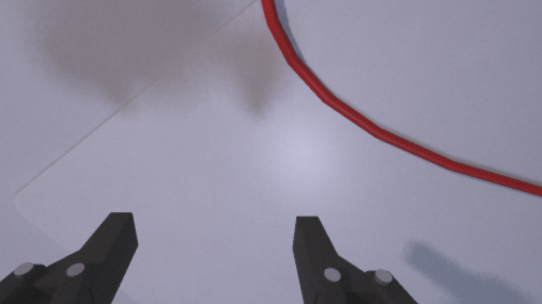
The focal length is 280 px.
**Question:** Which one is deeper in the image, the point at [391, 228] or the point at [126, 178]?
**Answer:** point at [391, 228]

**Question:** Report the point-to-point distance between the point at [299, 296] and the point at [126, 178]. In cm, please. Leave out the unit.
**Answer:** 16.7

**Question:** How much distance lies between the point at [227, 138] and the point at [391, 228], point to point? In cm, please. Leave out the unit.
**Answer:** 13.5

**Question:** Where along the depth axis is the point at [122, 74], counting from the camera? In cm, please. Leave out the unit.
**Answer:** 14.5

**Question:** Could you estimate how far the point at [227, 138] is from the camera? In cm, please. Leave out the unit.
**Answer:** 16.6

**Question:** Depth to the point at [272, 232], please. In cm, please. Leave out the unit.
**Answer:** 20.2

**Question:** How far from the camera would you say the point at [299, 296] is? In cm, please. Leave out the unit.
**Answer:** 23.6

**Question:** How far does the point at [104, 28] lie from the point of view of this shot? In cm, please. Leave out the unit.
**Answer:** 13.4

